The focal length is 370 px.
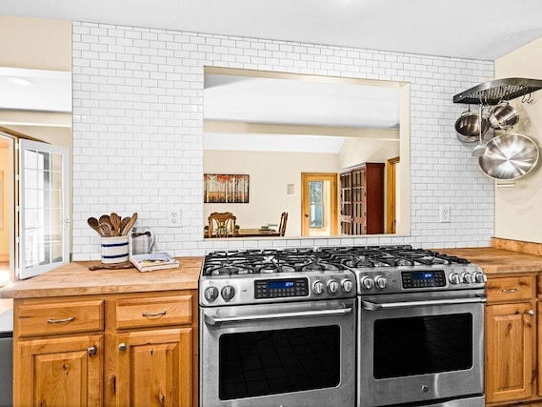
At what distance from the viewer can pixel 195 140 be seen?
93.3 inches

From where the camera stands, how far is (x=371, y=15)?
7.06ft

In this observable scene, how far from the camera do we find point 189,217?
93.5 inches

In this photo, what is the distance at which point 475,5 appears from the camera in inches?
79.7

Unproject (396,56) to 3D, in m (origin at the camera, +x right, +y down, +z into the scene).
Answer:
(0.92, -1.07, 2.65)

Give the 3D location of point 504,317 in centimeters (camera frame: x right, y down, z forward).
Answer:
(129, 63, 200)

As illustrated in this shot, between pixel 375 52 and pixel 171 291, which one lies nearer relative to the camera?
pixel 171 291

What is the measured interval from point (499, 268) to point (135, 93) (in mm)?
2361

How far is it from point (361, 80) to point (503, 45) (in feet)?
3.22

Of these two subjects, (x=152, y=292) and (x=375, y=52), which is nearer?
(x=152, y=292)

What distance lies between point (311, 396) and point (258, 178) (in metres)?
6.14

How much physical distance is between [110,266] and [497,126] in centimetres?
261

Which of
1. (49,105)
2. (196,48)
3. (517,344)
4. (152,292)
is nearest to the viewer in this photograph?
(152,292)

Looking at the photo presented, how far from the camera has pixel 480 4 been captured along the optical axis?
2014mm

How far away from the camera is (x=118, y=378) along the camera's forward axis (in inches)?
64.5

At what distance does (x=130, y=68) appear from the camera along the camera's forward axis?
229cm

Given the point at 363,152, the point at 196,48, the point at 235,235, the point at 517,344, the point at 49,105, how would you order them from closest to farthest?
the point at 517,344 → the point at 196,48 → the point at 49,105 → the point at 235,235 → the point at 363,152

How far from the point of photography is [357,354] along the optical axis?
5.90 feet

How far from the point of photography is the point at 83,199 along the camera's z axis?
2248 mm

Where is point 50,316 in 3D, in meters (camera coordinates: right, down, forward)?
(-0.95, 0.49, 1.58)

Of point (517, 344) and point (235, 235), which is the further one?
point (235, 235)

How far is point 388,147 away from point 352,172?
0.94 m

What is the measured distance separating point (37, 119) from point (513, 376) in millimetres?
5542
